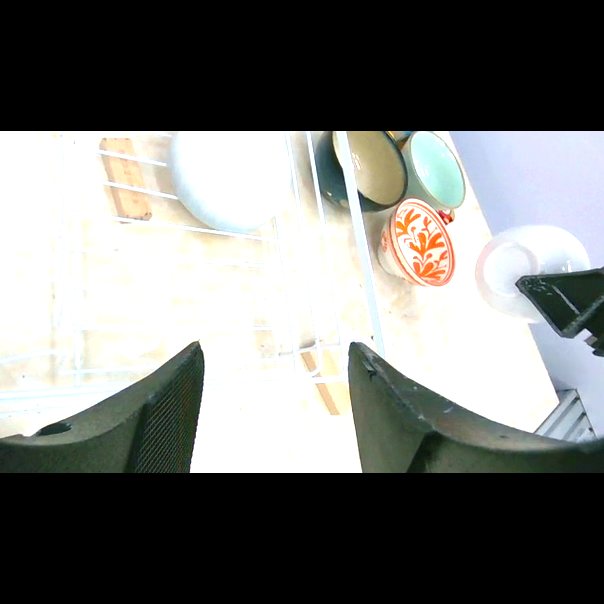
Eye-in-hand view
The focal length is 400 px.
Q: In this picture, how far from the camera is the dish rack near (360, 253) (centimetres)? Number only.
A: 34.8
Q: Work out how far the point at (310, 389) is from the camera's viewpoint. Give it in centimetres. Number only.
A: 41.6
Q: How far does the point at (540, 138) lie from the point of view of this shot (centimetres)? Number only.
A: 70.0
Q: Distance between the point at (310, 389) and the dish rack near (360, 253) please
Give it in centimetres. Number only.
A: 15.3
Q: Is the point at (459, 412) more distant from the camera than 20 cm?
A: No
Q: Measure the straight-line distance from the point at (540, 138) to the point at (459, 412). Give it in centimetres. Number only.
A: 77.5
